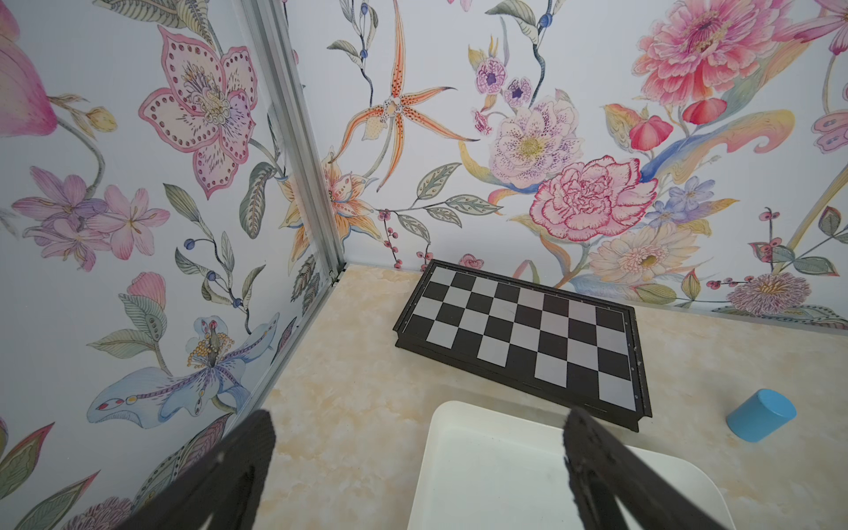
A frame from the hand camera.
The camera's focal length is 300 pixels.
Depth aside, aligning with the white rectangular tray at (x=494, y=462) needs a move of 3.2 inches to the right and 9.6 inches down.
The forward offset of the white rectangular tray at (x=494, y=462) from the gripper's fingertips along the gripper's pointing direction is 5.2 inches.
